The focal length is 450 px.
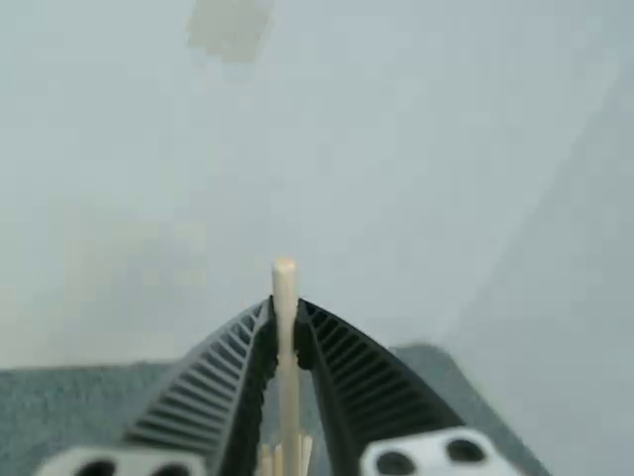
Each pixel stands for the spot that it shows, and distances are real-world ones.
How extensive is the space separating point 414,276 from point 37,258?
46.1cm

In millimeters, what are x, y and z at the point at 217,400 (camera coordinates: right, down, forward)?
(-19, 32, 89)

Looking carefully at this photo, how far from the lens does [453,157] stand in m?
0.537

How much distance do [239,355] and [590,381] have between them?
0.631m

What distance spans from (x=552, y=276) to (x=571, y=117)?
0.719 ft

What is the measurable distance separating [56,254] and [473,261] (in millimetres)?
558

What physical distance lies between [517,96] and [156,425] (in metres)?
0.560

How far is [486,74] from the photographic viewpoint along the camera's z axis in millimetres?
488

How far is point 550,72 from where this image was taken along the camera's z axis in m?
0.534

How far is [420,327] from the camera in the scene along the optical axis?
72.8 cm

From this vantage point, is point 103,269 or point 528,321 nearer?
point 103,269

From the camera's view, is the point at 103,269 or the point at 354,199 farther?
the point at 354,199

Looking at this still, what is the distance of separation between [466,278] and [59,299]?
0.560 metres

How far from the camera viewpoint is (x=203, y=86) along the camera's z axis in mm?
355

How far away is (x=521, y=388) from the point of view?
0.658m

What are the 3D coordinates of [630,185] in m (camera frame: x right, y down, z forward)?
(0.400, -0.067, 0.568)

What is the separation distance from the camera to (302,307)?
0.127 m

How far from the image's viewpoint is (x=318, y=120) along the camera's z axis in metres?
0.421

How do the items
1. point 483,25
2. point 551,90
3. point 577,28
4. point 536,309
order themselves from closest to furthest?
point 483,25 < point 577,28 < point 551,90 < point 536,309

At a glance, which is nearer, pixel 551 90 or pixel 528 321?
pixel 551 90

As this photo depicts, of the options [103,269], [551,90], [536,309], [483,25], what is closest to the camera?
[103,269]

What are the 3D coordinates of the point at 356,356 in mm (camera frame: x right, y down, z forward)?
(9, 27, 102)

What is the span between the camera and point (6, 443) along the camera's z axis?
0.358 metres
